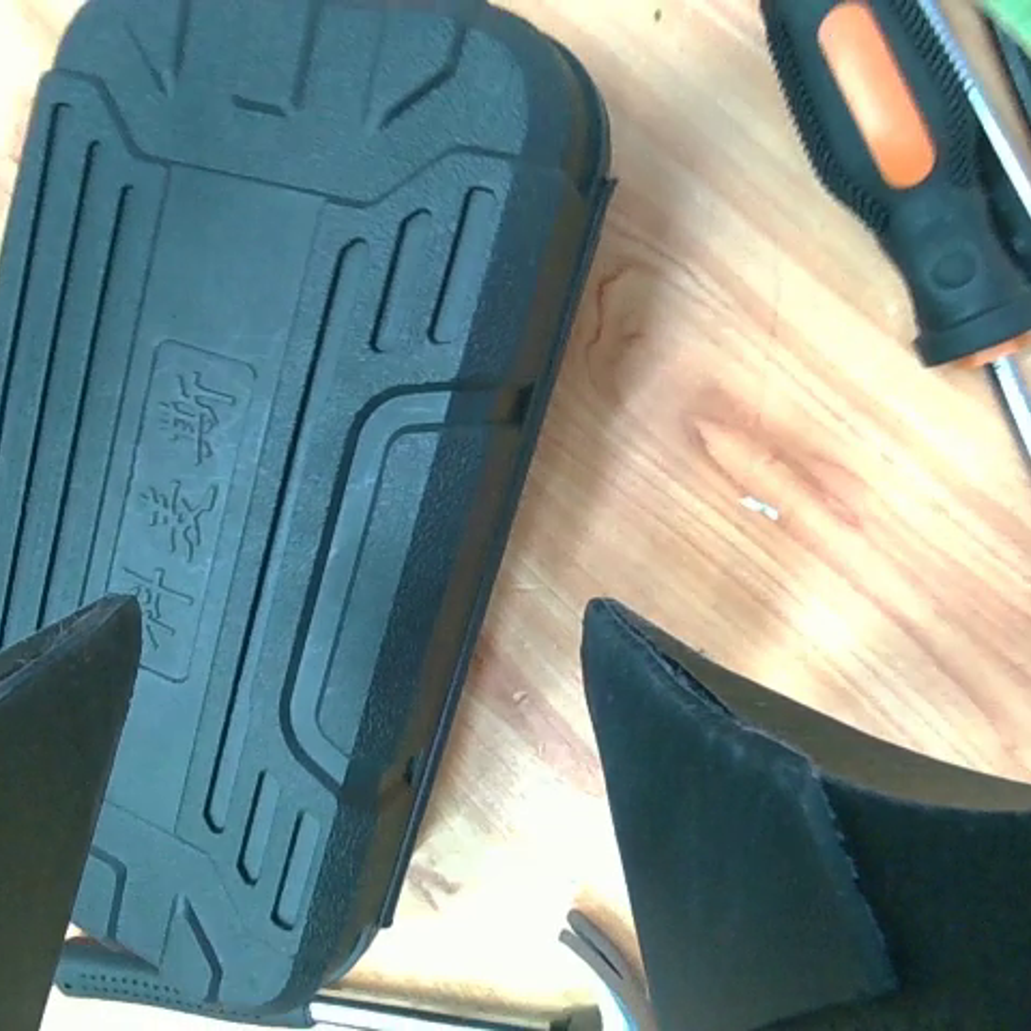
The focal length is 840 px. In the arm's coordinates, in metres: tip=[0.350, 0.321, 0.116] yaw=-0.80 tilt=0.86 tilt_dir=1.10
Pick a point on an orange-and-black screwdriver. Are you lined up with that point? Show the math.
Orange-and-black screwdriver: pixel (879, 106)
Spot straight below the gripper: (420, 590)
Offset right in the image ≈ 0.090 m
Offset up in the image ≈ 0.102 m
Image right, in the arm's axes = (cos(yaw), sin(yaw)) = (cos(-0.80), sin(-0.80)) = (0.697, -0.717)
Image up, in the arm's axes = (-sin(yaw), cos(yaw)) = (0.717, 0.697)
Move = offset right × image right + offset up × image up = 0.090 × (0.697, -0.717) + 0.102 × (0.717, 0.697) = (0.136, 0.007) m
Goal = tip + move = (0.350, 0.321) + (0.136, 0.007) = (0.486, 0.328) m
Distance to move = √(0.136² + 0.007²) = 0.136 m
Lined up (within 0.02 m)? 0.136 ≥ 0.02, so no
